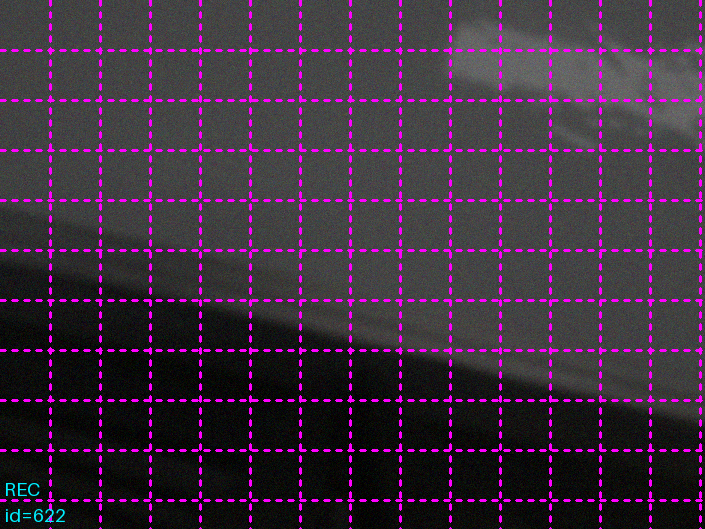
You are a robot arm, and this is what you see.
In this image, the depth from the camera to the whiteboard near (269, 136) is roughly 19.9cm.
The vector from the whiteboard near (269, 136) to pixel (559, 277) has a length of 11.5cm.
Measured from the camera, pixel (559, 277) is 20.3cm away.
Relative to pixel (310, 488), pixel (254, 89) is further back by 12.8cm.
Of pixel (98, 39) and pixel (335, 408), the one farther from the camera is pixel (98, 39).
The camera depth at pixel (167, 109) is 19.7cm.
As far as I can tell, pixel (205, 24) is 19.9cm from the camera.
